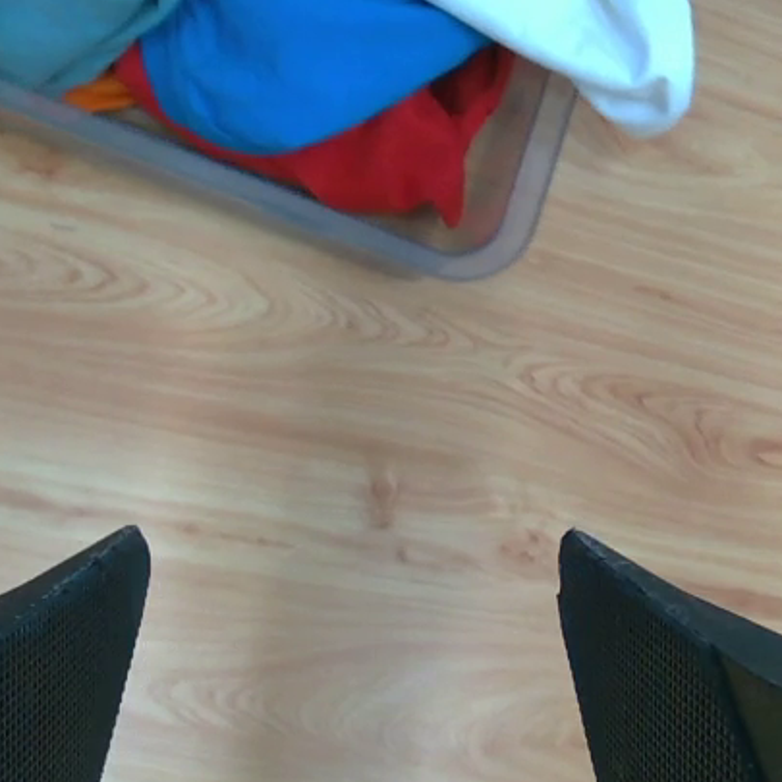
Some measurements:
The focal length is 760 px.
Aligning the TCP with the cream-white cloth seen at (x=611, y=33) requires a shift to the right.
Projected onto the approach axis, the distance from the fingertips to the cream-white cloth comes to 28.3 centimeters.
